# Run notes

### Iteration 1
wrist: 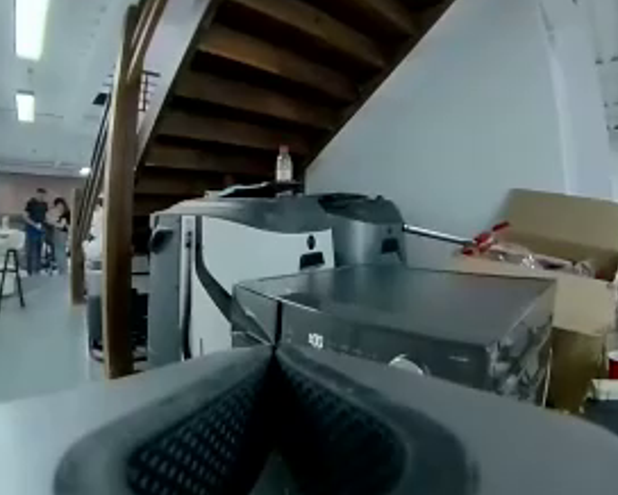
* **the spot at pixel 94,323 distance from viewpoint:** 6.8 ft.

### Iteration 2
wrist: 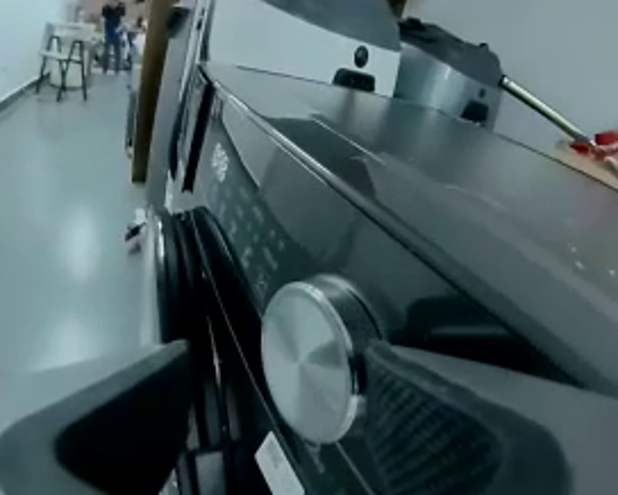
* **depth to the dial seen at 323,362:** 0.4 ft.

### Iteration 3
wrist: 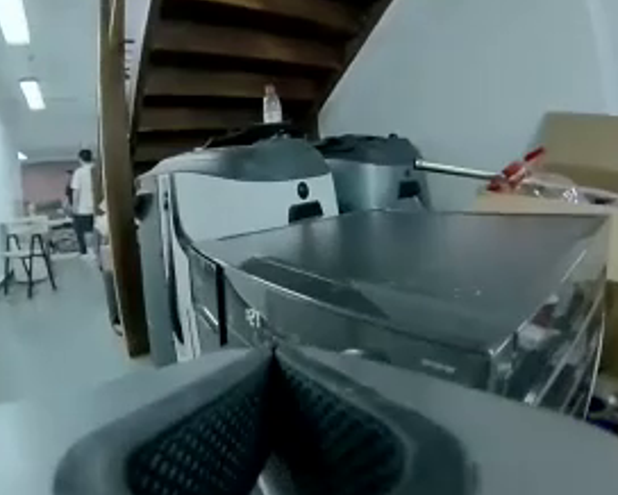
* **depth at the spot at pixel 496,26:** 4.1 ft.
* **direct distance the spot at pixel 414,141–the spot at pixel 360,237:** 4.4 ft.
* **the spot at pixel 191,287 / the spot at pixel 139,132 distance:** 4.6 ft.
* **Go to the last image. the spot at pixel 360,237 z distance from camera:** 2.0 ft.
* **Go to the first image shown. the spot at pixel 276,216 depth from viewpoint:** 3.7 ft.
